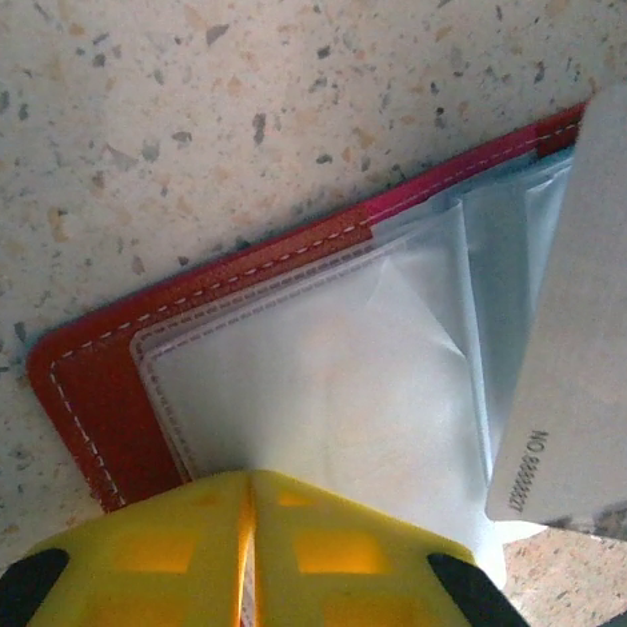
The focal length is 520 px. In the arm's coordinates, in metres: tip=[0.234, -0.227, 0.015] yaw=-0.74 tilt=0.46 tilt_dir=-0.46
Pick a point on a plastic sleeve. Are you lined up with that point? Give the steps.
Plastic sleeve: at (319, 387)
Where the gripper would land: (230, 475)
Error right in the picture ~ 0.015 m
Error up in the picture ~ 0.019 m
Picture right, in the arm's axes = (cos(yaw), sin(yaw)) = (cos(-0.74), sin(-0.74)) = (0.738, -0.674)
Picture up, in the arm's axes = (-sin(yaw), cos(yaw)) = (0.674, 0.738)
Move = error right * picture right + error up * picture up = 0.015 * (0.738, -0.674) + 0.019 * (0.674, 0.738) = (0.024, 0.004) m
New position = tip + move = (0.234, -0.227) + (0.024, 0.004) = (0.258, -0.223) m
Distance to move = sqrt(0.024**2 + 0.004**2) = 0.024 m
Lined up (within 0.02 m)? 0.024 >= 0.02, so no
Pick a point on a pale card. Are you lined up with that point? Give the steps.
Pale card: at (592, 334)
Where the gripper would land: (230, 475)
Error right in the picture ~ 0.043 m
Error up in the picture ~ 0.035 m
Picture right, in the arm's axes = (cos(yaw), sin(yaw)) = (cos(-0.74), sin(-0.74)) = (0.738, -0.674)
Picture up, in the arm's axes = (-sin(yaw), cos(yaw)) = (0.674, 0.738)
Move = error right * picture right + error up * picture up = 0.043 * (0.738, -0.674) + 0.035 * (0.674, 0.738) = (0.055, -0.003) m
New position = tip + move = (0.234, -0.227) + (0.055, -0.003) = (0.289, -0.230) m
Distance to move = sqrt(0.055**2 + (-0.003)**2) = 0.055 m
Lined up (within 0.02 m)? 0.055 >= 0.02, so no
